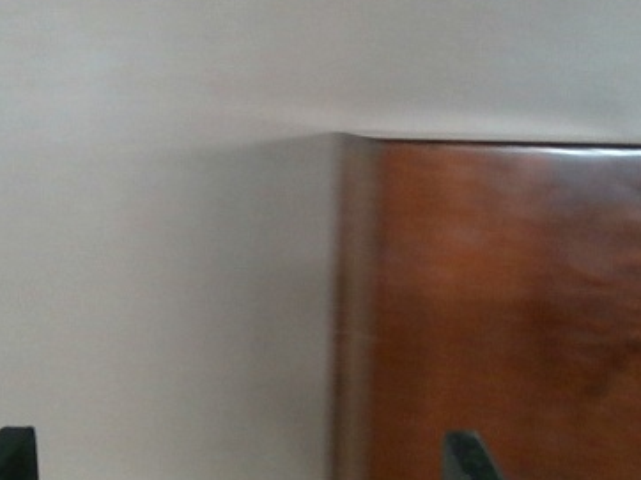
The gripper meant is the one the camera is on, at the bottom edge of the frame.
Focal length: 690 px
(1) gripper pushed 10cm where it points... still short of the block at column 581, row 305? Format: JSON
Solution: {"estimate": true}
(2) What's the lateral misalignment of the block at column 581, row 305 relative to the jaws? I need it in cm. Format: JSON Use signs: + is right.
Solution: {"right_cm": 18.3}
